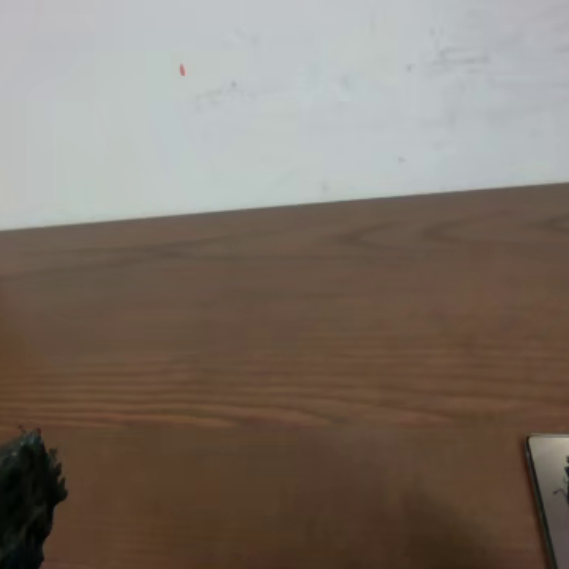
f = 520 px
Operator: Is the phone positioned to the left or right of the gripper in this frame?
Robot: right
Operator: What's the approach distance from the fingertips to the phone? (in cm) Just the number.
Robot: 14.1
